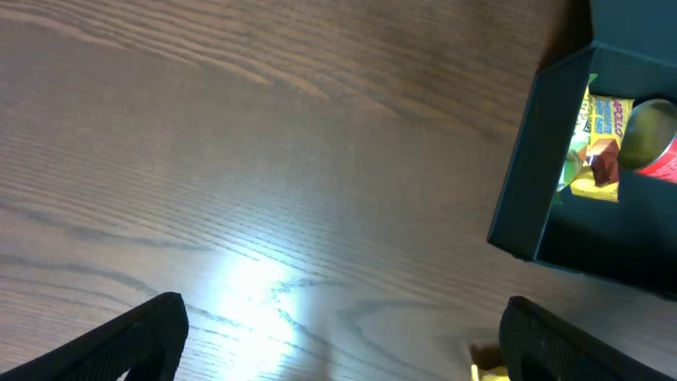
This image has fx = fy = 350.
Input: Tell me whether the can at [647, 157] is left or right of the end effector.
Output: The answer is right.
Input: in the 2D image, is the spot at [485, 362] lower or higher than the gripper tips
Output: The spot at [485, 362] is lower in the 2D image.
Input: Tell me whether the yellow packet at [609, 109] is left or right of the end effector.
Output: The answer is right.
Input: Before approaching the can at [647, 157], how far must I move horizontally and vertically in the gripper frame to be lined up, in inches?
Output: Move the gripper 10.8 inches right and 1.4 inches down.
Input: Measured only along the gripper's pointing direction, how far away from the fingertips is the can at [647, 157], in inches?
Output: 8.5 inches from the fingertips.
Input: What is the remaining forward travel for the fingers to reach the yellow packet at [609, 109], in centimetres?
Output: 25.6 centimetres.
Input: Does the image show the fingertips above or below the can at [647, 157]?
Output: In the image, the fingertips are below the can at [647, 157].
